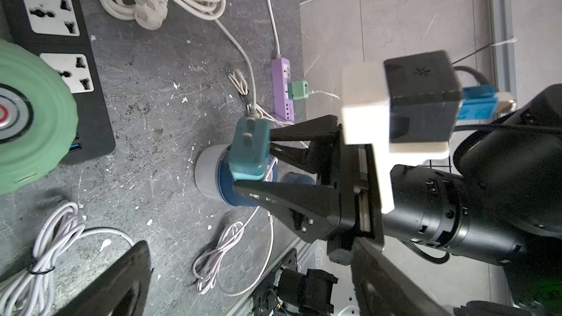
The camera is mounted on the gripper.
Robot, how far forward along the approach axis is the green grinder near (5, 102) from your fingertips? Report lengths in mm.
Approx. 47mm.
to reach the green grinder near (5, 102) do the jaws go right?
no
